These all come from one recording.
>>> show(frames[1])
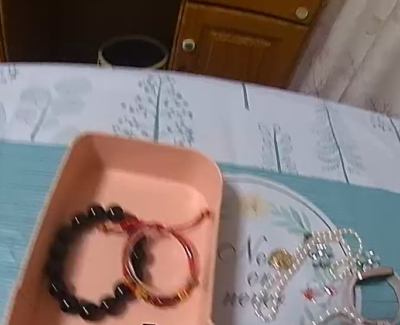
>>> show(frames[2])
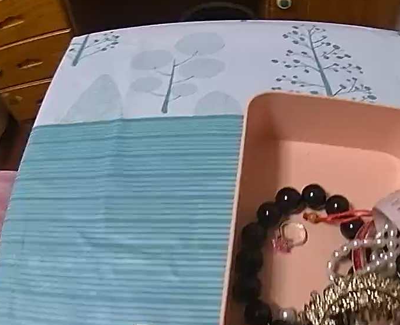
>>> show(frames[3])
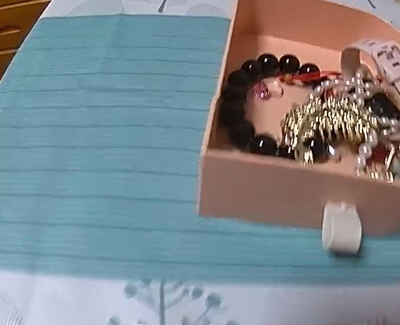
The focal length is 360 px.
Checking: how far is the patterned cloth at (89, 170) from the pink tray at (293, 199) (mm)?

112 millimetres

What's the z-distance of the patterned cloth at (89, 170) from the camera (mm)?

197 millimetres

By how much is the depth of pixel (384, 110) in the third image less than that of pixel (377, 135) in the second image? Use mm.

31 millimetres

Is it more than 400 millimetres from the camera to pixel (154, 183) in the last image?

no

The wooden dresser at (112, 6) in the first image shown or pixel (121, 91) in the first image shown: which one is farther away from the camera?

the wooden dresser at (112, 6) in the first image shown

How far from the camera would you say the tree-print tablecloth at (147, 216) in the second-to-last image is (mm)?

228 millimetres

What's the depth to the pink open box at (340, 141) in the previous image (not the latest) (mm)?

239 millimetres

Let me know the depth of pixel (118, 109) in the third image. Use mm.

227 millimetres

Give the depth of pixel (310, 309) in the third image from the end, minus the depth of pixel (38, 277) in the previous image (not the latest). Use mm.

63 millimetres

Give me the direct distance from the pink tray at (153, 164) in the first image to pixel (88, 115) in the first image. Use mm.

112 millimetres

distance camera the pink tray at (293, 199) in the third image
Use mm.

160 millimetres

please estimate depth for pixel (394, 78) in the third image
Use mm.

168 millimetres

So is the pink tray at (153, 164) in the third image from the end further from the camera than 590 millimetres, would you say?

no

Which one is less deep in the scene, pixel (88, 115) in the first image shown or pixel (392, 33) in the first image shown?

pixel (88, 115) in the first image shown

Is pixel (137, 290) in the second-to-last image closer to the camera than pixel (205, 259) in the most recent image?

no

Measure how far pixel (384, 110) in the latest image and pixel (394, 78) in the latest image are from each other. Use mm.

32 millimetres

